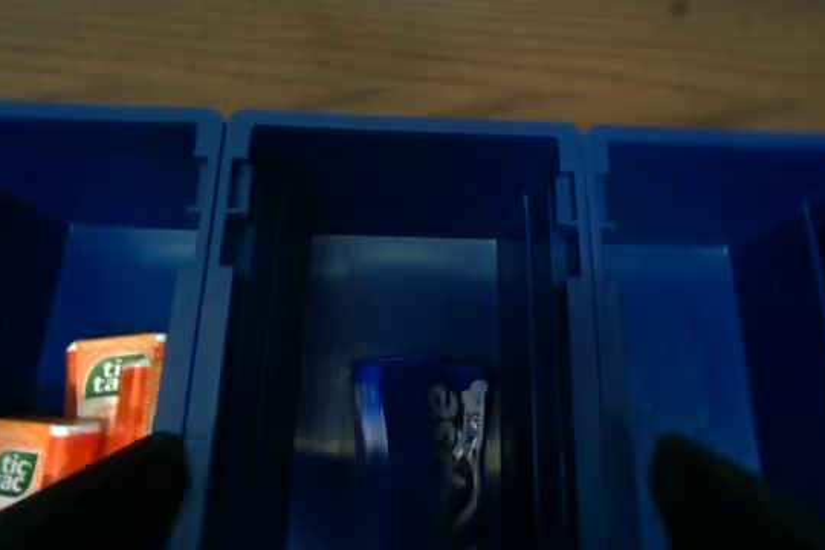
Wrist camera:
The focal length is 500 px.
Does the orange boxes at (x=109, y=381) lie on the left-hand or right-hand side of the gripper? Left.
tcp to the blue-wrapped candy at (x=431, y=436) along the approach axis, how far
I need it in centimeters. 5.1cm.
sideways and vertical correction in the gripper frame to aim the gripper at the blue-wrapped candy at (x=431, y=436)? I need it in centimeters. Right 0.1cm / down 5.3cm.
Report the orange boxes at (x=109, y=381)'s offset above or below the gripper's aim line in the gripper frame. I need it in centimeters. Down 4.1cm.
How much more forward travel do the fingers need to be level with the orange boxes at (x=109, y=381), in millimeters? 63mm.
